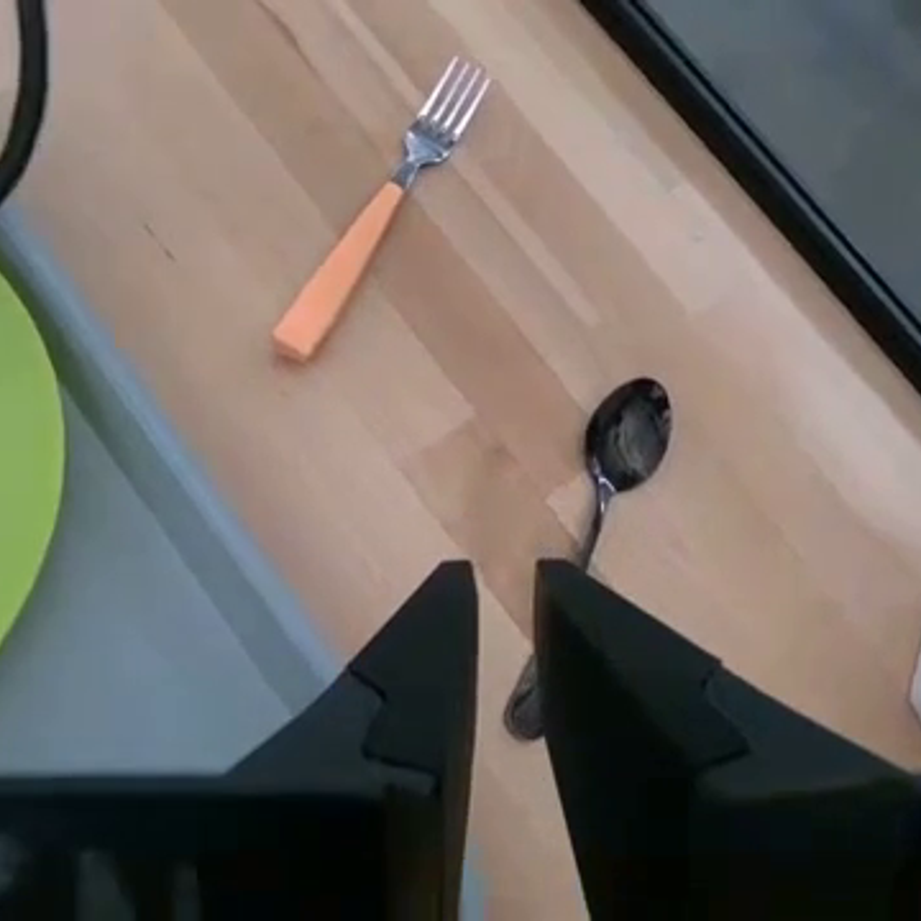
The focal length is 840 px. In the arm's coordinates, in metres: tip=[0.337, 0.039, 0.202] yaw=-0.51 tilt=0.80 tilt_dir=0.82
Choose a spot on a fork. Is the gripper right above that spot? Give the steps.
Fork: at (367, 218)
Spot straight below the gripper: (320, 746)
Gap right in the picture: about 0.006 m
Gap up in the picture: about 0.236 m
Picture right, in the arm's axes = (cos(yaw), sin(yaw)) = (cos(-0.51), sin(-0.51)) = (0.873, -0.488)
Picture up, in the arm's axes = (-sin(yaw), cos(yaw)) = (0.488, 0.873)
Move = gap right * picture right + gap up * picture up = 0.006 * (0.873, -0.488) + 0.236 * (0.488, 0.873) = (0.120, 0.203) m
Goal = tip + move = (0.337, 0.039) + (0.120, 0.203) = (0.457, 0.242) m
Distance to move = sqrt(0.120^2 + 0.203^2) = 0.236 m
Lined up (within 0.02 m)? 0.236 >= 0.02, so no
